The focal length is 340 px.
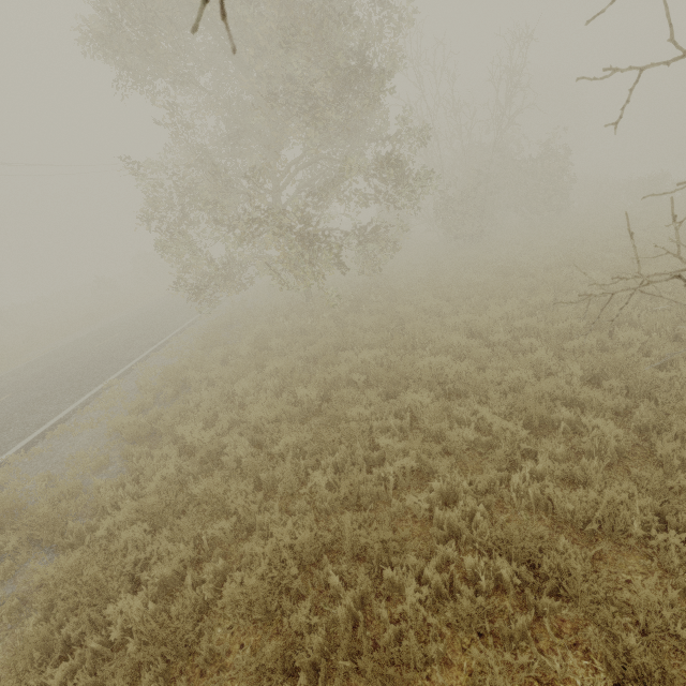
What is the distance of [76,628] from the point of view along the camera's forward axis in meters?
4.07

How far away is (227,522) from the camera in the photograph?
4820 mm

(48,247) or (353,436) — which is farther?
(48,247)

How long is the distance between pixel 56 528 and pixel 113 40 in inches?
446

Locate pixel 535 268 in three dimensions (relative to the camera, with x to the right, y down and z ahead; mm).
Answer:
(7143, -2766, 12734)

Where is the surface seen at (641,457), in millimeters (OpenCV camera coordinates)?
(4246, 1624, 4879)

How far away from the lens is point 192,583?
4.50 m

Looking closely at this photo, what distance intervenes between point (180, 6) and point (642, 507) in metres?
17.9

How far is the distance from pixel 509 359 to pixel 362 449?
3.78 metres

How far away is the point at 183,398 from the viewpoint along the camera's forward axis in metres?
8.88

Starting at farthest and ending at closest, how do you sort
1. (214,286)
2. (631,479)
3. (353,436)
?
(214,286)
(353,436)
(631,479)

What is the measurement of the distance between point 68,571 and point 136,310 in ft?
72.1

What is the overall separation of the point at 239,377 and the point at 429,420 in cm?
562

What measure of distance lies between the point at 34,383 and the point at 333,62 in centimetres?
1437

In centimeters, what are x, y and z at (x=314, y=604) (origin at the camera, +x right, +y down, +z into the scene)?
(-33, 301, 396)

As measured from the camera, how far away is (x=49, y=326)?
2311 cm

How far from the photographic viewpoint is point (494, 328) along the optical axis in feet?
28.7

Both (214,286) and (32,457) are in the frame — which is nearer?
(32,457)

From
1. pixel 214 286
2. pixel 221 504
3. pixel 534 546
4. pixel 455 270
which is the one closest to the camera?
pixel 534 546

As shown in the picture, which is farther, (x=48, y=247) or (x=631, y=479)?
(x=48, y=247)

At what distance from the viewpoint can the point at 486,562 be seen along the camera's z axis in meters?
3.71
